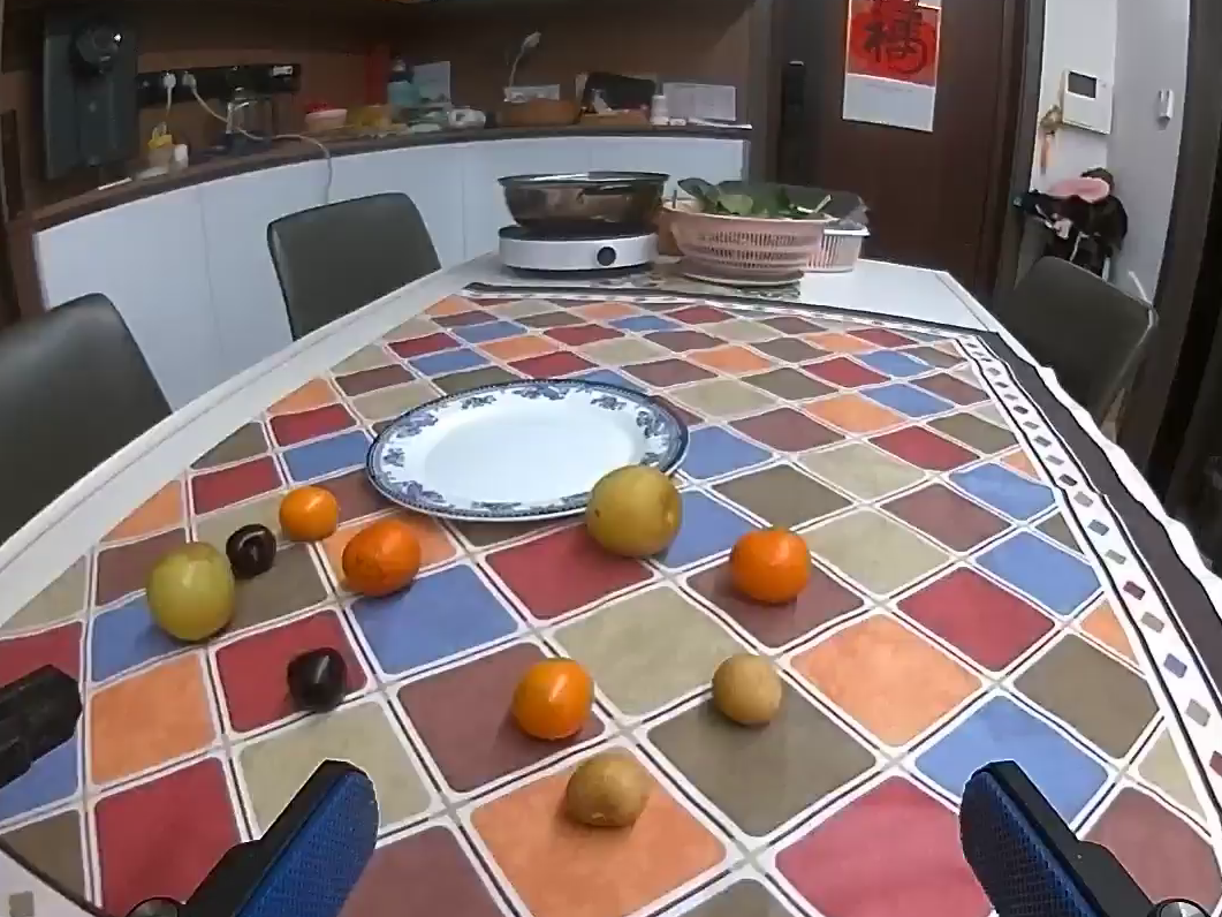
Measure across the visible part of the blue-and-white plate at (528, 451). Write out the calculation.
Real size: about 21.5 cm
Opposite edges: (368, 472), (685, 430)
Size in pixels = sqrt((685 - 368)^2 + (472 - 430)^2) = 320 px
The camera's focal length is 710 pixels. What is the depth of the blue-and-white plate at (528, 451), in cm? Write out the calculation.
Depth = focal length * real size / size in pixels = 710 * 21.5 / 320 = 47.7 cm
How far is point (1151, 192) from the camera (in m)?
1.543
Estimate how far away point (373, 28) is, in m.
1.806
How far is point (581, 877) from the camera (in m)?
0.220
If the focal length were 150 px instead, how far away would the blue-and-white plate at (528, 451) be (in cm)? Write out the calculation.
Depth = focal length * real size / size in pixels = 150 * 21.5 / 320 = 10.1 cm
